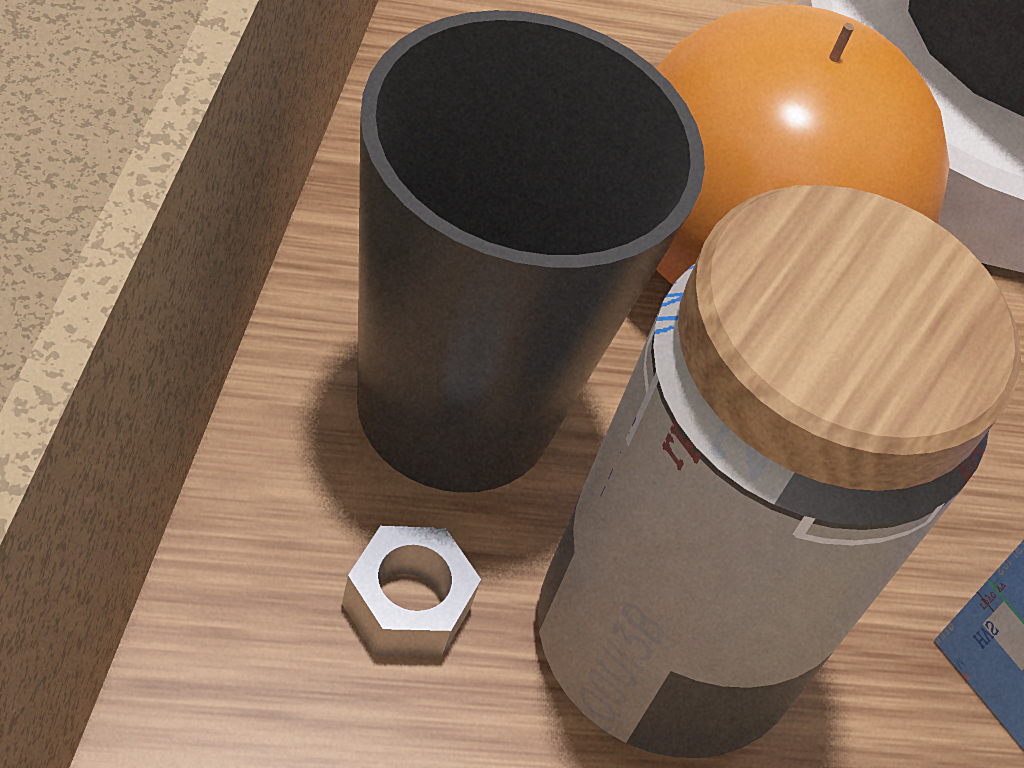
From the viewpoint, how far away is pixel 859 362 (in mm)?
264

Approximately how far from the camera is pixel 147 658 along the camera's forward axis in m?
0.346

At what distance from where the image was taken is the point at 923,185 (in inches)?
15.28

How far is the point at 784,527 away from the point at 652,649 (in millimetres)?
56

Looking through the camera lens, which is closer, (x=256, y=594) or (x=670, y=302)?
(x=670, y=302)

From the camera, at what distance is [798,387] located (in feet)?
0.849

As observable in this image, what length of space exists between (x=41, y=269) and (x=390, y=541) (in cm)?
11.6

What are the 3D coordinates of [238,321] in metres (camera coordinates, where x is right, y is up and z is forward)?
(-0.066, 0.015, 0.385)

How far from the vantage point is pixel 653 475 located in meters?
0.288

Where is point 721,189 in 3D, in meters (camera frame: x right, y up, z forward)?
(0.050, 0.046, 0.381)

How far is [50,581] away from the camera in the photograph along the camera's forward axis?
262 millimetres

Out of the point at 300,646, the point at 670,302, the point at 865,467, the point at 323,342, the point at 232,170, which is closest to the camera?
the point at 865,467

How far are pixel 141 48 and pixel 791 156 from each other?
18.7 centimetres

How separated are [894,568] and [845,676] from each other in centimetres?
8.8

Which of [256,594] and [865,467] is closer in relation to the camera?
[865,467]

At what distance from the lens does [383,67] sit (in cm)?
32.3

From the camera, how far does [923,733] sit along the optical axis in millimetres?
372

